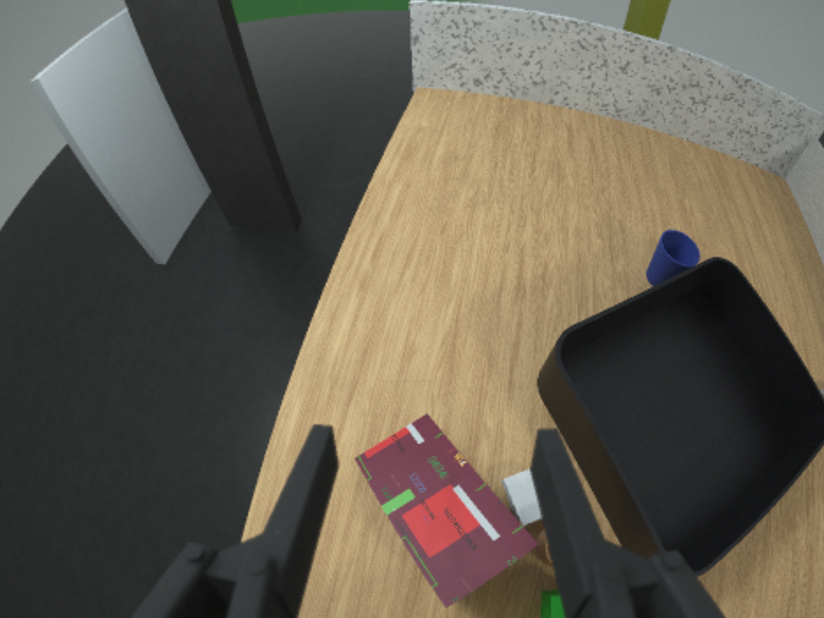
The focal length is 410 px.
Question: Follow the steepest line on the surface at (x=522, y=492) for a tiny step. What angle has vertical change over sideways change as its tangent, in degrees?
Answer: roughly 1 deg

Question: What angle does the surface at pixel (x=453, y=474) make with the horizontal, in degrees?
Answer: roughly 26 deg

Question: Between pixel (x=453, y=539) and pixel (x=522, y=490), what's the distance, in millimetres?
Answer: roughly 107 mm

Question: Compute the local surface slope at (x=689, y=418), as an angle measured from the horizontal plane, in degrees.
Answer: roughly 0 deg

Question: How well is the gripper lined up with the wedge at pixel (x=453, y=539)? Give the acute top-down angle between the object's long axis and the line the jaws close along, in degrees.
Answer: roughly 55 deg

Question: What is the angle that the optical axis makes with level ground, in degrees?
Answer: roughly 59 deg

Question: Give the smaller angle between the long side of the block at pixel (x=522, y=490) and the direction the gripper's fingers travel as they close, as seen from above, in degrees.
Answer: roughly 70 deg

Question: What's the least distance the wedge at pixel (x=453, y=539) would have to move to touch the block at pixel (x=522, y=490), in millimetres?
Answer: roughly 9 mm

